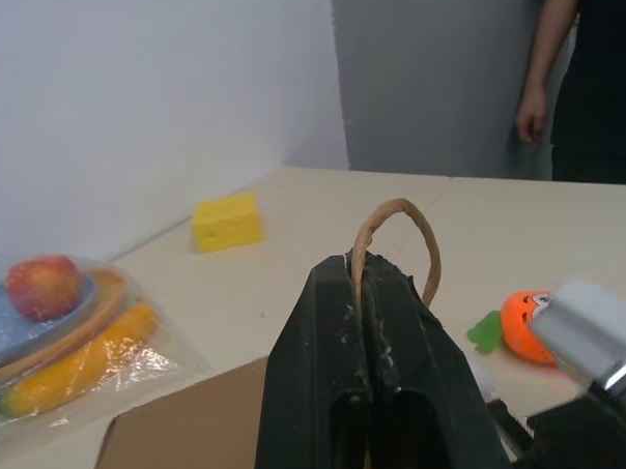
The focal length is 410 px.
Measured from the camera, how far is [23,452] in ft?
1.098

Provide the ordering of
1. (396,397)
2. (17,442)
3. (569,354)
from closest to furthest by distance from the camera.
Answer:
1. (396,397)
2. (569,354)
3. (17,442)

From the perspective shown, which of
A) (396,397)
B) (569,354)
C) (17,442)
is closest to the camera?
(396,397)

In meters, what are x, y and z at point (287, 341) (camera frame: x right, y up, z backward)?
(-0.004, -0.018, -0.067)

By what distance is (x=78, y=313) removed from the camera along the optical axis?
1.410 feet

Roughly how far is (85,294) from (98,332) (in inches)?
2.95

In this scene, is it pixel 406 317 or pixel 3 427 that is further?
pixel 3 427

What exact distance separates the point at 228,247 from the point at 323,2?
681 mm

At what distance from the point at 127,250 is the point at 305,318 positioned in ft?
2.292

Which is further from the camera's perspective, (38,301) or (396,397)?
(38,301)

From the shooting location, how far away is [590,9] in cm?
83.7

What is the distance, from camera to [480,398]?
0.058 meters

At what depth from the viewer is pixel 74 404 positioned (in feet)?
1.193

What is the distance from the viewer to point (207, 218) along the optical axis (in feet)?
2.022

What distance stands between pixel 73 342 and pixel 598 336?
0.416m

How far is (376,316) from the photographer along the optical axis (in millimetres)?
67

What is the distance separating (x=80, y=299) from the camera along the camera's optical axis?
454 mm

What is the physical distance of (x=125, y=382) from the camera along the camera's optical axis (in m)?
0.378

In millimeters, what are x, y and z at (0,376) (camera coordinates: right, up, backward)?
(-277, -126, -362)

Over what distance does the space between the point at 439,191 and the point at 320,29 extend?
0.533 metres

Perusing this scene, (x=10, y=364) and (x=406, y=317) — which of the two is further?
(x=10, y=364)

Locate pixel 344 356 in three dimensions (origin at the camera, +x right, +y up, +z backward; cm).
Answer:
(0.5, -1.8, -6.1)

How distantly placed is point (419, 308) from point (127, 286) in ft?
1.595
